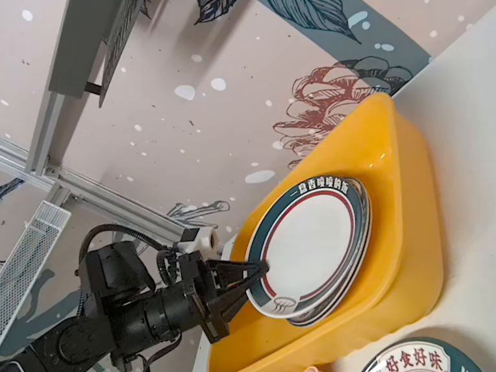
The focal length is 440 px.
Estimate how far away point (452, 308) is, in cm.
36.2
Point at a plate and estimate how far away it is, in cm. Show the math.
Location: (311, 230)
Endpoints: (252, 303), (360, 188)
Apparent span = √((360 - 252)² + (303 - 188)²) = 158 px
Real span ≈ 18.7 cm
Distance from the camera = focal length × real span / apparent span = 440 × 18.7 / 158 = 52.1 cm
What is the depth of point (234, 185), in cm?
84.4
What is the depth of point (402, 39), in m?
0.565
